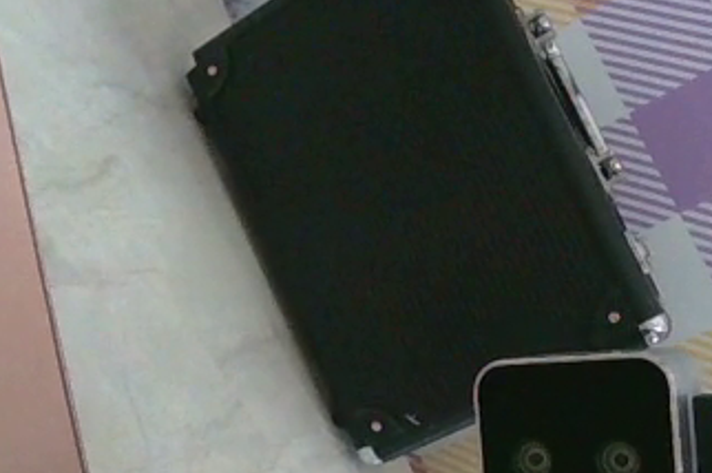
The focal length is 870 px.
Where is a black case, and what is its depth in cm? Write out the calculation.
Pixel: (410, 160)
Opposite edges: (257, 247), (579, 102)
Apparent size = √((579 − 257)² + (247 − 102)²) = 353 px
True size ≈ 22.1 cm
Distance = focal length × true size ÷ apparent size = 870 × 22.1 ÷ 353 = 54.5 cm
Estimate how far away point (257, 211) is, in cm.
56.5
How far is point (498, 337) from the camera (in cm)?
51.3
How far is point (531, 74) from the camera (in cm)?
49.9
